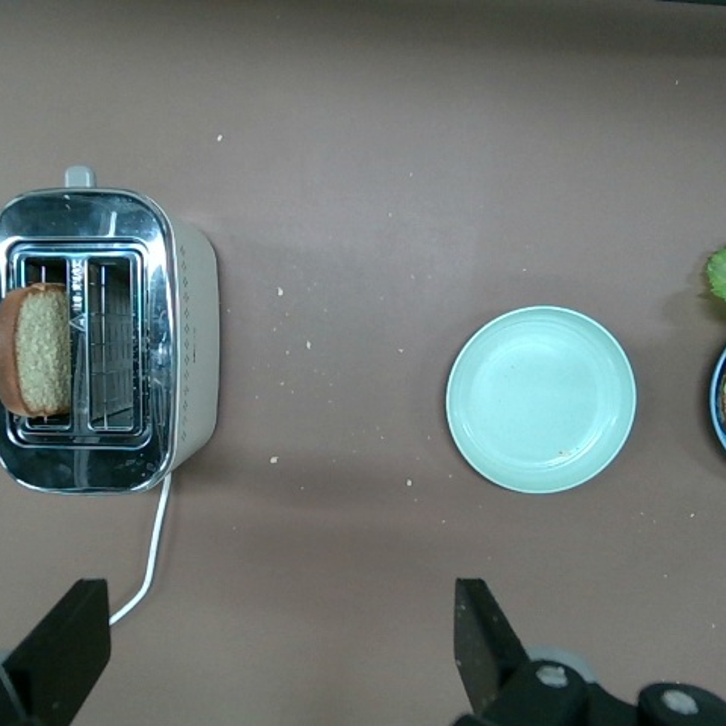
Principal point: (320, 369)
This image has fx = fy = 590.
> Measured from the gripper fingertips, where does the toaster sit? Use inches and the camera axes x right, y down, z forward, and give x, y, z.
[-5.3, -5.5, 11.7]
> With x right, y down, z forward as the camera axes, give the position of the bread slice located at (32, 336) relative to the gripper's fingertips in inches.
[-8.3, -3.5, 11.2]
